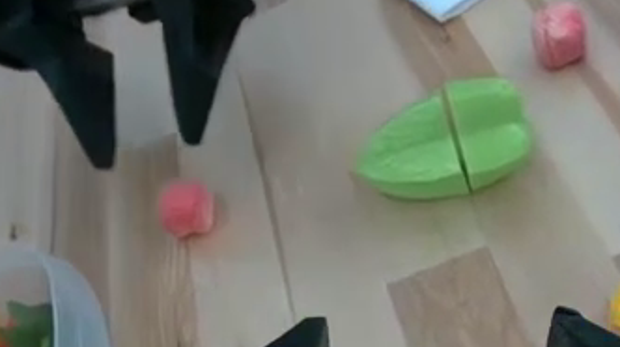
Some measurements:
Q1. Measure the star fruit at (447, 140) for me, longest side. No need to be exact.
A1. Lengthwise, the star fruit at (447, 140) comes in at around 7 cm.

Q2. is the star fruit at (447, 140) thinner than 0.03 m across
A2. no

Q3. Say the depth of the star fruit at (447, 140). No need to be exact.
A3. Relative to the camera, the star fruit at (447, 140) sits at a depth of 25 cm.

